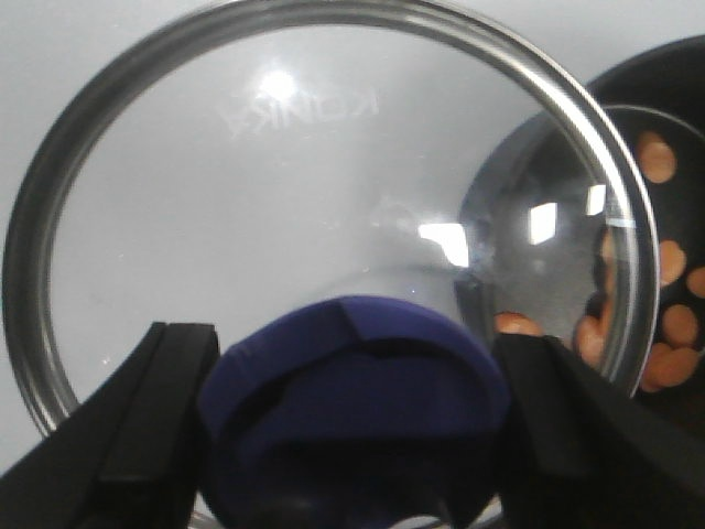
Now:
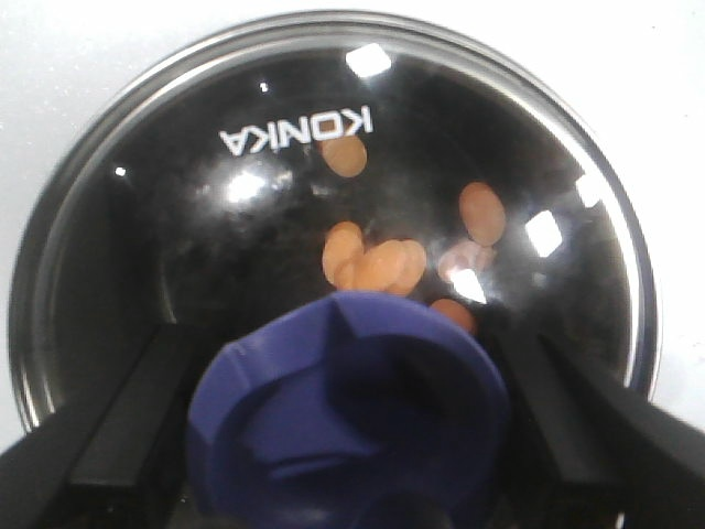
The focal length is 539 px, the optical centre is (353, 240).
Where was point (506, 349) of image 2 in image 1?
on the gripper
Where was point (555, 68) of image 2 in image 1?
out of view
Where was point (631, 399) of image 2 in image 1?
on the gripper
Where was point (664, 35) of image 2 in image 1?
out of view
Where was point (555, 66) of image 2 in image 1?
out of view
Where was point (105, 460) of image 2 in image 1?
on the gripper
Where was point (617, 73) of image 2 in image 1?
out of view
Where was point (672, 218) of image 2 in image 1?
out of view
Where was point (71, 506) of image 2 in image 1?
on the gripper
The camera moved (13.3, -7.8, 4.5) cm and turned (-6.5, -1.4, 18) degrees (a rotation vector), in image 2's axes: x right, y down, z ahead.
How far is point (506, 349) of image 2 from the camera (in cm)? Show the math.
In image 1: it moves with the camera, so can't triangulate
Estimated depth ≈ 10.2 cm
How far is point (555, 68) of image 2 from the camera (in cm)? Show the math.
In image 1: out of view, so can't triangulate
Estimated depth ≈ 21.9 cm
